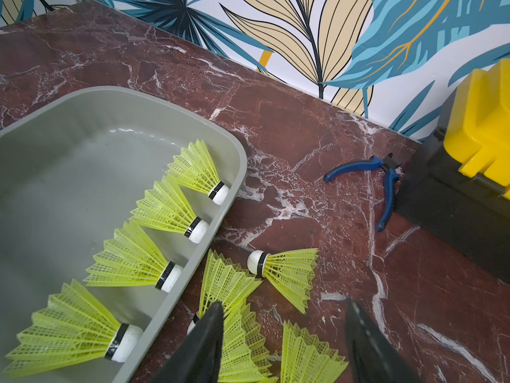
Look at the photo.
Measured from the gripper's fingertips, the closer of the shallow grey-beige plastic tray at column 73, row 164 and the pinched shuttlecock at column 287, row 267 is the pinched shuttlecock.
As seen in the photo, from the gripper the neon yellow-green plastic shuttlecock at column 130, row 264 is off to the left.
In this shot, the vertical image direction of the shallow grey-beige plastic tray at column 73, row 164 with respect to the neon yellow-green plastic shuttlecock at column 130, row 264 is up.
